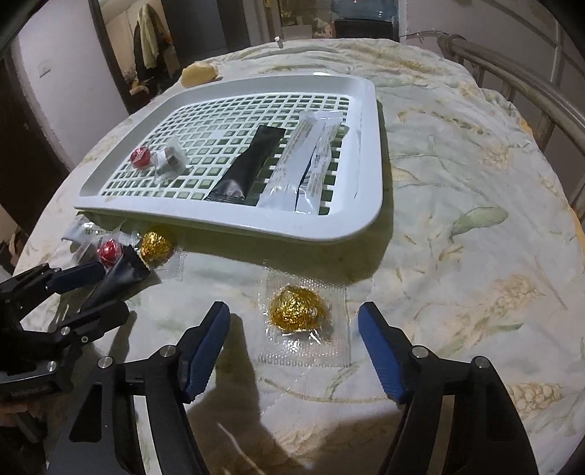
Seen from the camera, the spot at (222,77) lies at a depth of forty-three centimetres.
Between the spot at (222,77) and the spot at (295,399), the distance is fifty-nine centimetres.
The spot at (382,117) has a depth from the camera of twenty-one centimetres.
